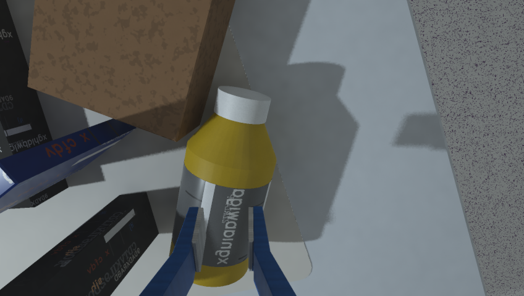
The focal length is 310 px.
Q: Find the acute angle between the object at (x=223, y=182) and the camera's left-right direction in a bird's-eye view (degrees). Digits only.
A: 77
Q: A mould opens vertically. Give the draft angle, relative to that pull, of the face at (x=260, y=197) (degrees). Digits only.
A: 29
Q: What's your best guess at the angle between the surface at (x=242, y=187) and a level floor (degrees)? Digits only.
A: 27
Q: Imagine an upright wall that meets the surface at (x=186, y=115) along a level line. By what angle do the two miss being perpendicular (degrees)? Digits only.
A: 89
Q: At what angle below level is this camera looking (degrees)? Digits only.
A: 71
